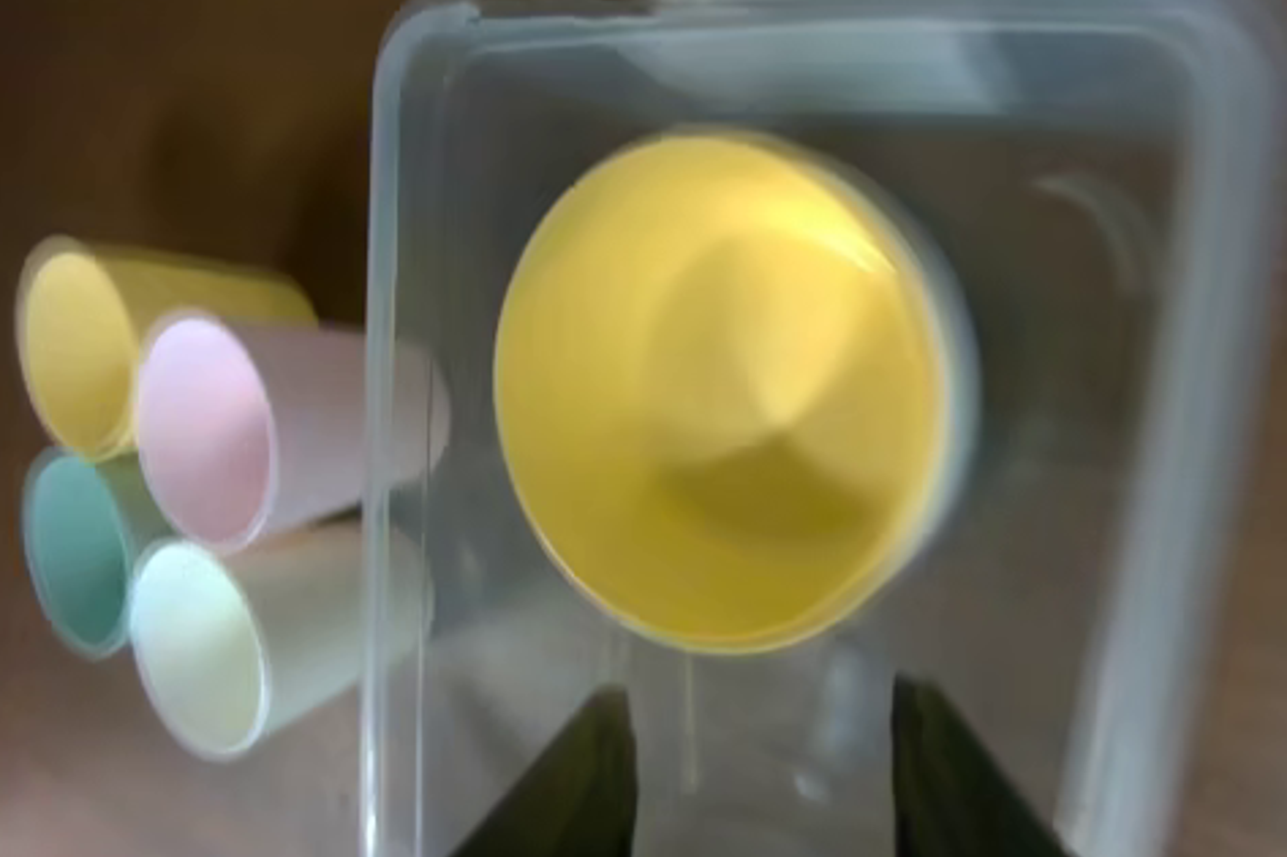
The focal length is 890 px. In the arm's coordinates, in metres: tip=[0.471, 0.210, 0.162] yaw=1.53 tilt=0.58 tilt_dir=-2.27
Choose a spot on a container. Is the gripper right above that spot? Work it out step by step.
Container: pixel (1054, 126)
Spot straight below the gripper: (1026, 492)
Offset right in the picture ≈ 0.005 m
Offset up in the picture ≈ 0.096 m
Picture right, in the arm's axes = (cos(yaw), sin(yaw)) = (cos(1.53), sin(1.53)) = (0.041, 0.999)
Picture up, in the arm's axes = (-sin(yaw), cos(yaw)) = (-0.999, 0.041)
Move = offset right · picture right + offset up · picture up = 0.005 · (0.041, 0.999) + 0.096 · (-0.999, 0.041) = (-0.096, 0.009) m
New position = tip + move = (0.471, 0.210) + (-0.096, 0.009) = (0.375, 0.219) m
Length of the move = √((-0.096)² + 0.009²) = 0.096 m
Lined up (within 0.02 m)? 0.096 ≥ 0.02, so no
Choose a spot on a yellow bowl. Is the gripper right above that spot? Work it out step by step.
Yellow bowl: pixel (733, 404)
Spot straight below the gripper: (1026, 492)
Offset right in the picture ≈ -0.078 m
Offset up in the picture ≈ 0.023 m
Picture right, in the arm's axes = (cos(yaw), sin(yaw)) = (cos(1.53), sin(1.53)) = (0.041, 0.999)
Picture up, in the arm's axes = (-sin(yaw), cos(yaw)) = (-0.999, 0.041)
Move = offset right · picture right + offset up · picture up = -0.078 · (0.041, 0.999) + 0.023 · (-0.999, 0.041) = (-0.026, -0.077) m
New position = tip + move = (0.471, 0.210) + (-0.026, -0.077) = (0.445, 0.133) m
Length of the move = √((-0.026)² + (-0.077)²) = 0.081 m
Lined up (within 0.02 m)? 0.081 ≥ 0.02, so no
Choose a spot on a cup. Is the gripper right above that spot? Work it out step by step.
Cup: pixel (99, 289)
Spot straight below the gripper: (1026, 492)
Offset right in the picture ≈ -0.310 m
Offset up in the picture ≈ 0.058 m
Picture right, in the arm's axes = (cos(yaw), sin(yaw)) = (cos(1.53), sin(1.53)) = (0.041, 0.999)
Picture up, in the arm's axes = (-sin(yaw), cos(yaw)) = (-0.999, 0.041)
Move = offset right · picture right + offset up · picture up = -0.310 · (0.041, 0.999) + 0.058 · (-0.999, 0.041) = (-0.071, -0.307) m
New position = tip + move = (0.471, 0.210) + (-0.071, -0.307) = (0.400, -0.097) m
Length of the move = √((-0.071)² + (-0.307)²) = 0.315 m
Lined up (within 0.02 m)? 0.315 ≥ 0.02, so no
